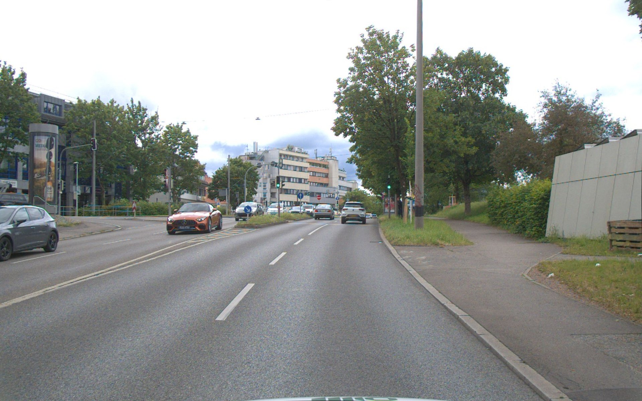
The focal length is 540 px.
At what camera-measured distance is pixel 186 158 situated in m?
78.1

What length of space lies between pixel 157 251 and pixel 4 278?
5.21 m

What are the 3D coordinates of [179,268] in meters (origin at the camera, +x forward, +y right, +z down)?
(11.87, -3.23, 1.49)

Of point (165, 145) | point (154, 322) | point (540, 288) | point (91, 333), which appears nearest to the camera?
point (91, 333)

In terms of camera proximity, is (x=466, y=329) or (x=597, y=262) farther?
(x=597, y=262)

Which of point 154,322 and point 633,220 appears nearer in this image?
point 154,322

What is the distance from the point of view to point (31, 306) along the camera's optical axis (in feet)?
24.3

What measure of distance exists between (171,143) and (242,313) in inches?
2880

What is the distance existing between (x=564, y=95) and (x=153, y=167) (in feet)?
184

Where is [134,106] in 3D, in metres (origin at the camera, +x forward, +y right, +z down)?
(70.33, -24.93, -11.25)

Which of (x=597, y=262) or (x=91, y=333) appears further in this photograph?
(x=597, y=262)

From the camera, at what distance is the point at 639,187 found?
15835 mm

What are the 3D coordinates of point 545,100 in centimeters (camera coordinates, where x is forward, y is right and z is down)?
(2738, 1111, -470)

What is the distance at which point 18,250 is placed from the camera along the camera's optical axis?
571 inches

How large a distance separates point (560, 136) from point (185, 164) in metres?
59.8

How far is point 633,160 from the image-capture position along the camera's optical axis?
16.3 metres

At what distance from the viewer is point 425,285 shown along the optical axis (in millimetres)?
9863

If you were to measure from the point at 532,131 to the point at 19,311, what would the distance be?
26548 millimetres

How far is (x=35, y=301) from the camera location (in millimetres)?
7904

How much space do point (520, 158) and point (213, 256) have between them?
63.9 feet

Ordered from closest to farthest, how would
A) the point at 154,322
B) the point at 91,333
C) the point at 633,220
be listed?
1. the point at 91,333
2. the point at 154,322
3. the point at 633,220

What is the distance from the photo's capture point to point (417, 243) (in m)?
18.3

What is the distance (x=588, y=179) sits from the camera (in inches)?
741
